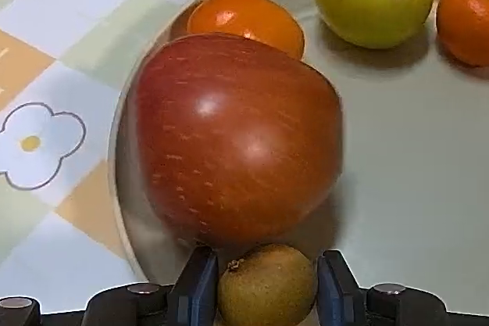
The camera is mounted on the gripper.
Looking at the picture, what's the actual width of the red apple? Answer in a sentence. The span of the red apple from edge to edge is 2.0 inches.
Please report the distance between the lens and the red apple. Answer in a sentence. The red apple sits 5.4 inches from the camera.
